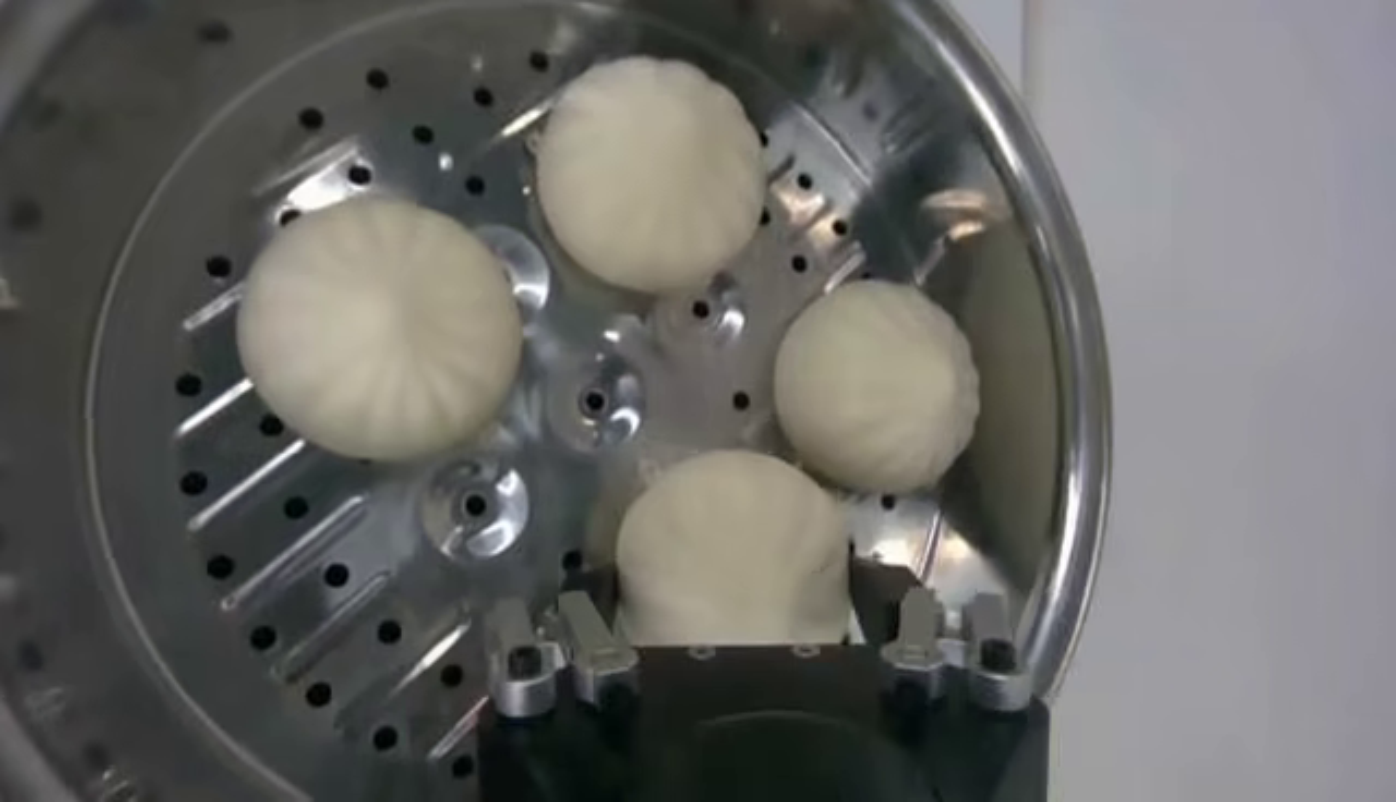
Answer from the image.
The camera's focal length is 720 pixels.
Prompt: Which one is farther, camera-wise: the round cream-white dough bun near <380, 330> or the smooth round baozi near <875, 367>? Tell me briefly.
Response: The smooth round baozi, by depth.

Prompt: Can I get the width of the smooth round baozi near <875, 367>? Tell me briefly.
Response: Maybe 2.7 inches.

